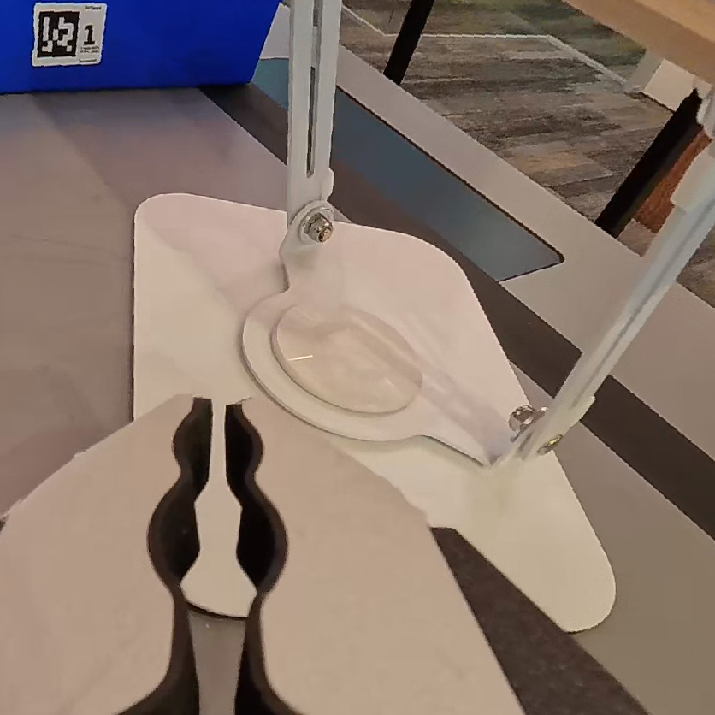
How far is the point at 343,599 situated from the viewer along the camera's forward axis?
80 millimetres

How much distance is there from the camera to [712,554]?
0.290m

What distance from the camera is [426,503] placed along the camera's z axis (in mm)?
246

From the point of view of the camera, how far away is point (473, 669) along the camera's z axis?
74 mm

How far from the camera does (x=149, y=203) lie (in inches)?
12.83

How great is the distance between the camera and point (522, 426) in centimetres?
26.1

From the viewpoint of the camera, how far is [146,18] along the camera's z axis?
0.389 meters
